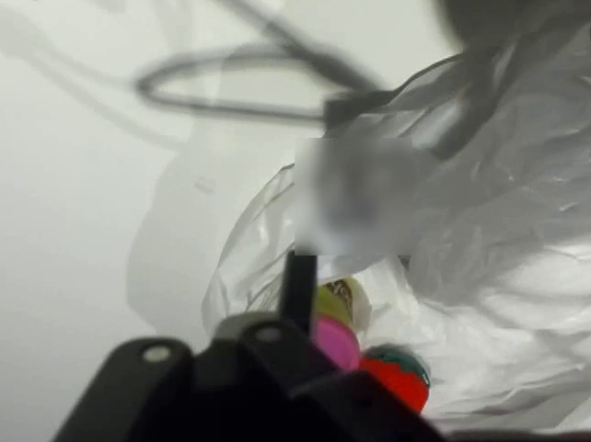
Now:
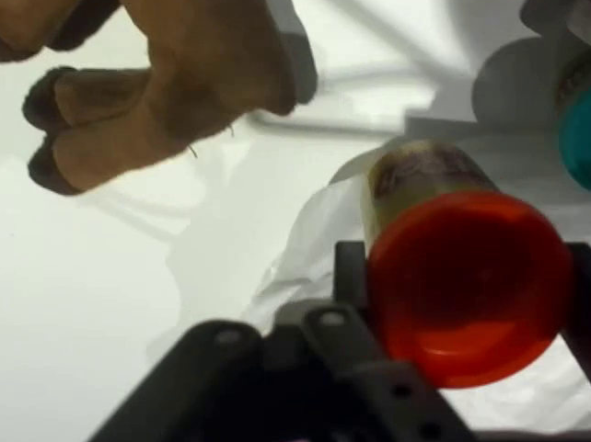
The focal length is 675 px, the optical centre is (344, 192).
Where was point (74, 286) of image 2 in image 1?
[90, 90]
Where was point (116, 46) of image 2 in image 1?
out of view
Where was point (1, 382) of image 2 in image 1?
out of view
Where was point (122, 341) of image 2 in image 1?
[122, 169]
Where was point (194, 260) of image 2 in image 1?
[246, 103]
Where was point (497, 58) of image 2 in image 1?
out of view
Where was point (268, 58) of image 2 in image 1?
out of view
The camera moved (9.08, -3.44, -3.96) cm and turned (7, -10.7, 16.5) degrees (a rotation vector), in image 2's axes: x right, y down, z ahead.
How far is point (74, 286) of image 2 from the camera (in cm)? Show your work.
Same point in image 1: (90, 90)
Lens distortion: small
Without the rotation = (90, 90) rotated by (-7, 10.7, -16.5) degrees = (220, 230)
Parallax in x = 220 - 74 = 146 px
Pixels from centre = 220 - 344 = -124 px
Depth = (focal length * move right - pixels from centre * move ahead) / parallax = (675 * 9.08 - (-124) * (-3.96)) / 146 = (6129 - 491.04) / 146 = 5637.96 / 146 = 38.6 cm
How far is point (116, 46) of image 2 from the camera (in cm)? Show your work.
Same point in image 1: out of view, so can't triangulate
Depth by eye ~ 31.3 cm
